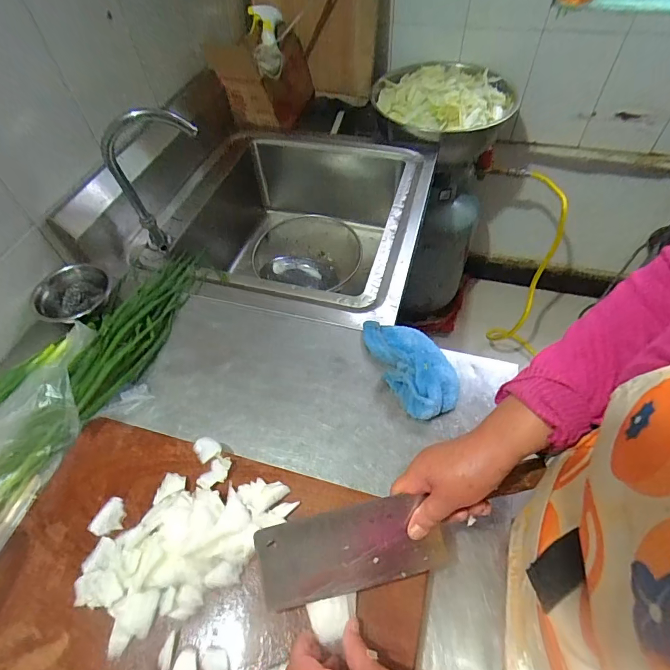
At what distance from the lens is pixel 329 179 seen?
43.69 inches

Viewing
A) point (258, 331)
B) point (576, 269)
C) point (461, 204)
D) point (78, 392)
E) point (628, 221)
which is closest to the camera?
point (78, 392)

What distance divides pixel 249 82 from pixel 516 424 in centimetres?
95.8

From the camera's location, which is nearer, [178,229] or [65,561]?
[65,561]

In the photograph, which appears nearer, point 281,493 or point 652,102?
point 281,493

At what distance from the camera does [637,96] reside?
46.59 inches

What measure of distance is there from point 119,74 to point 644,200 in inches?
63.46

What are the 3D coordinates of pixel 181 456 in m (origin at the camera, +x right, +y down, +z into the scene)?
(-0.197, 0.157, 0.532)

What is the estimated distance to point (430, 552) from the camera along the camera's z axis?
0.433 m

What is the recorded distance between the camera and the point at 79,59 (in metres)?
0.803

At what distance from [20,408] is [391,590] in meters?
0.480

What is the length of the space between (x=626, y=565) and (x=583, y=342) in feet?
0.694

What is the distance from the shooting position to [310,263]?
1.078m

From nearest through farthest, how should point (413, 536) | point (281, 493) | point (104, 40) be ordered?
1. point (413, 536)
2. point (281, 493)
3. point (104, 40)

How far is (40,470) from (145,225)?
17.73 inches

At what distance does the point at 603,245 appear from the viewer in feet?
5.203

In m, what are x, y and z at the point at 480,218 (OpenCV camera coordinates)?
(0.517, -0.412, 1.465)

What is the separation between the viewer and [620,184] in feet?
4.534

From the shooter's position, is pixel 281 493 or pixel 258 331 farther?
pixel 258 331

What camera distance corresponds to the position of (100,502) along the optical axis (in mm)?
496

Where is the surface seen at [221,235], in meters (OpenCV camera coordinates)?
(-0.303, -0.266, 1.106)

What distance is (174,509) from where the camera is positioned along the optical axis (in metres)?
0.479

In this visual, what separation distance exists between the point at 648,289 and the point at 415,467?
0.864 feet
